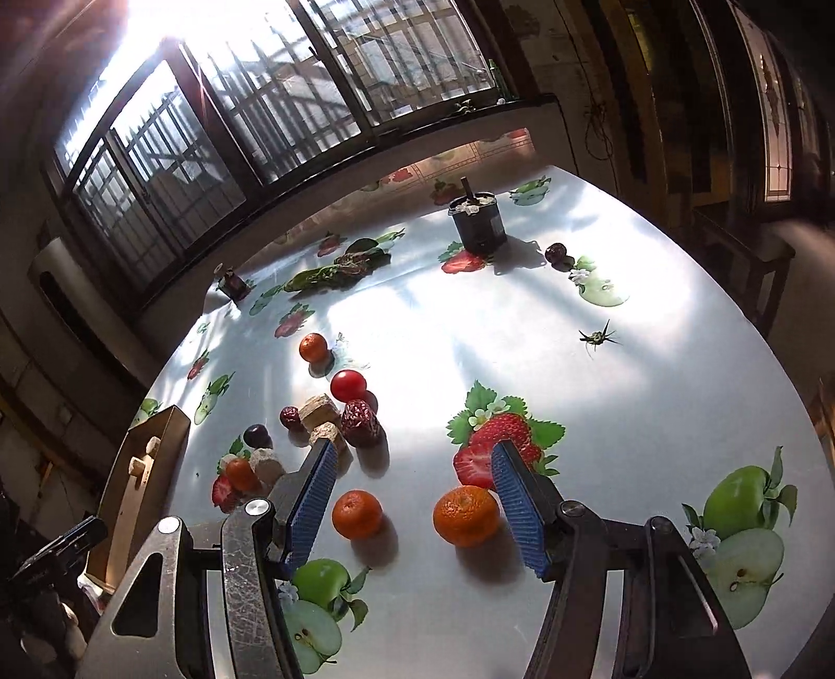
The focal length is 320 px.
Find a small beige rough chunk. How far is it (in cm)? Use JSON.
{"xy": [320, 411], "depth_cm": 26.4}
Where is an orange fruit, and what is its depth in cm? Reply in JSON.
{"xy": [465, 517], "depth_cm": 14.8}
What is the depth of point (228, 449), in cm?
31.5
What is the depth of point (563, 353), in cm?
22.6
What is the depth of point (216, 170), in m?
1.180
